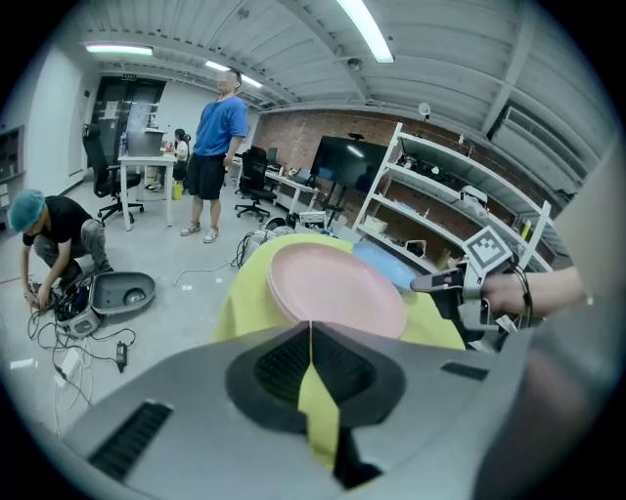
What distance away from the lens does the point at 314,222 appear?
4.814 ft

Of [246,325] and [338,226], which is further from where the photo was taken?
[338,226]

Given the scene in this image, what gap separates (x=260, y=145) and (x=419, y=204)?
4.568m

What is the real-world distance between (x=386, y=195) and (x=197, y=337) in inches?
106.56

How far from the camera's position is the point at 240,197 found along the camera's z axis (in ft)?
10.212

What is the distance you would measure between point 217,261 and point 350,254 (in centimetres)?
129.3

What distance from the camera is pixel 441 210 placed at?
166.0cm

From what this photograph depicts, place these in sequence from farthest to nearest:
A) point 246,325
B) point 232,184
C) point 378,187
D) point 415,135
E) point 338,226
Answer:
point 232,184 > point 338,226 > point 378,187 > point 415,135 > point 246,325

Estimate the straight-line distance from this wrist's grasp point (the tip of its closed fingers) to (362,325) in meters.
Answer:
0.147

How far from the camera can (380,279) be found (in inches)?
11.92

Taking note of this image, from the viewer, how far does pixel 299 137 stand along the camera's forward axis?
300.7 cm

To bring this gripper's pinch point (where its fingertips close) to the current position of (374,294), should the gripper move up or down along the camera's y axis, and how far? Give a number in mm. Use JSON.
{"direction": "down", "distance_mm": 42}

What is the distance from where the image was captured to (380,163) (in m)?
1.727

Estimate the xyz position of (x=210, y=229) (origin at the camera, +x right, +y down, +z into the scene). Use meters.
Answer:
(-1.117, -0.215, 1.450)

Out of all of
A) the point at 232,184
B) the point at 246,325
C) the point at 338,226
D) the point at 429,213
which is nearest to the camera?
the point at 246,325

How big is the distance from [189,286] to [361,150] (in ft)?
8.304

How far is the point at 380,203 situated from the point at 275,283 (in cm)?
240.0

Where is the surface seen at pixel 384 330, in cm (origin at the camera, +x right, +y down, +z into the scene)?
(11.6, 12.9, 20.2)

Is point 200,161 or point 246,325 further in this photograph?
point 200,161

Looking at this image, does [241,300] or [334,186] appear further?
[334,186]

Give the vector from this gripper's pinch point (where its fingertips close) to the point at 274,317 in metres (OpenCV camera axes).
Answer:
(-0.057, 0.039, 0.074)

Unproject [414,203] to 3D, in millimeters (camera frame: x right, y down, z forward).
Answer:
(1527, -680, 1883)

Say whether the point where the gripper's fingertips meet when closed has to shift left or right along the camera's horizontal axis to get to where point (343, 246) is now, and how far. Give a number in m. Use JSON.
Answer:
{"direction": "right", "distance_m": 0.111}

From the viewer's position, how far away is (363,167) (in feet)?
6.198

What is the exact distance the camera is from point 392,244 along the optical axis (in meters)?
1.615

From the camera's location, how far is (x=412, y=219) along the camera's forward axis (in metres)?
1.923

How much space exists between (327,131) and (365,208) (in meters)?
2.122
